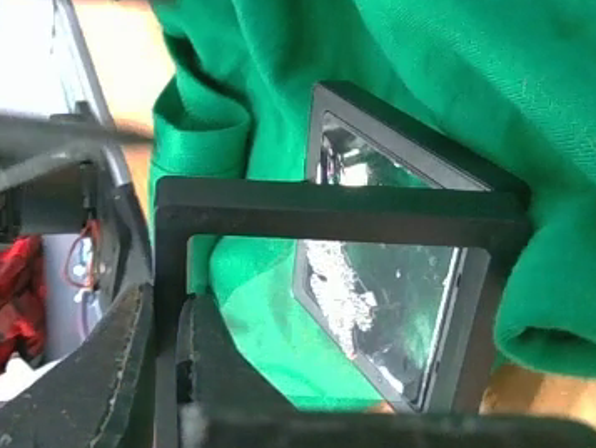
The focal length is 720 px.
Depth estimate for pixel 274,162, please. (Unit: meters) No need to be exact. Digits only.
0.27
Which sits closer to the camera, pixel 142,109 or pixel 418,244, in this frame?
pixel 418,244
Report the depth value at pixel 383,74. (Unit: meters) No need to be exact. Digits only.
0.21
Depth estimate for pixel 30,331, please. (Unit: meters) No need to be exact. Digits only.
0.84
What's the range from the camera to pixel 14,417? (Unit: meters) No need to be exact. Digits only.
0.08
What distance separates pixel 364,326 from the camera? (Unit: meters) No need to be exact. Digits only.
0.16
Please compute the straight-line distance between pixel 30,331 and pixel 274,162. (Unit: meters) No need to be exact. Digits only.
0.67
